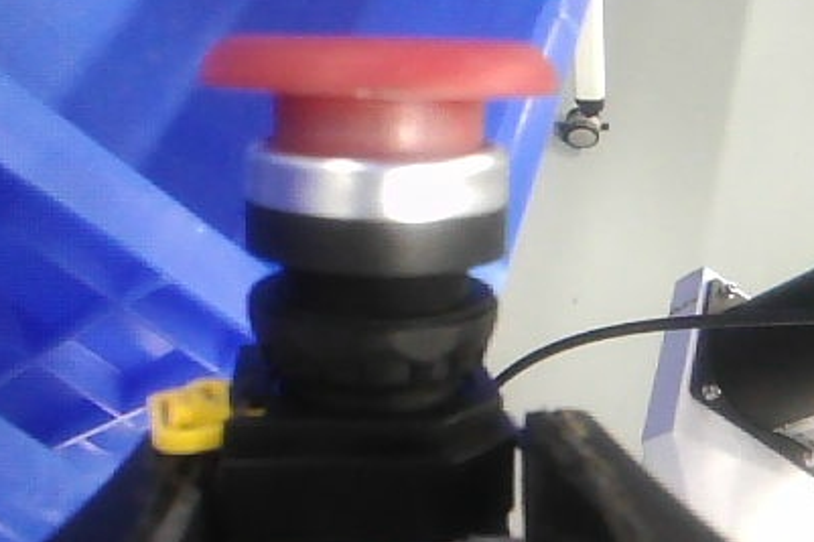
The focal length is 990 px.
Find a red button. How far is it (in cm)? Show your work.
Position in the image: (378, 63)
Endpoints: (379, 37), (379, 159)
Apparent span = 159 - 37 = 122 px
Real span ≈ 1.2 cm
Distance = focal length * real span / apparent span = 990 * 1.2 / 122 = 9.7 cm
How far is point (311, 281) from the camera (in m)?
0.107
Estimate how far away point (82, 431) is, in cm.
27.6
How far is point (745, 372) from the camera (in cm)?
51.8
